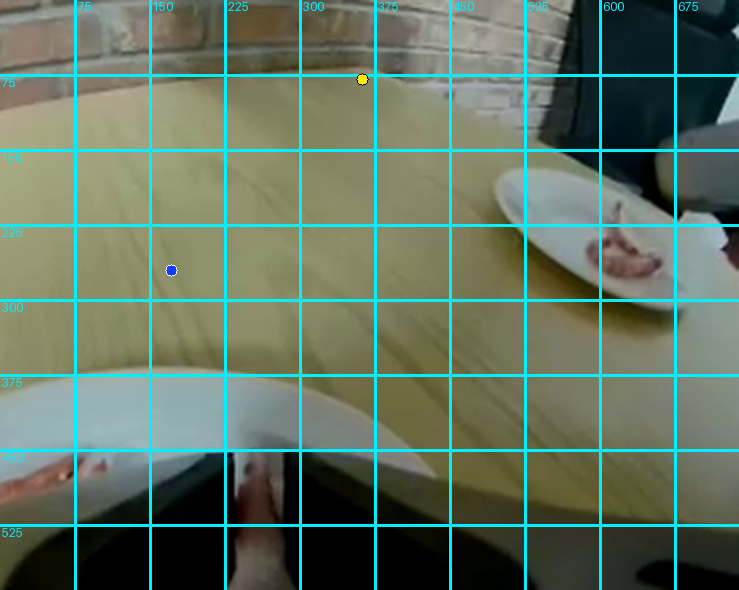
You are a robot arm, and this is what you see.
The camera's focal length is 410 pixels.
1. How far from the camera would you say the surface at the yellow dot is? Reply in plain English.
The range from the camera to the surface at the yellow dot is 49.5 centimeters.
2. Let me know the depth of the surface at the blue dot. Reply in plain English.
From the viewpoint of this photo, the surface at the blue dot is 17.3 centimeters away.
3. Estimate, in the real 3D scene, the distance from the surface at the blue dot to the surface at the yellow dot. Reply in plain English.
Straight-line distance, the surface at the blue dot to the surface at the yellow dot: 43.1 centimeters.
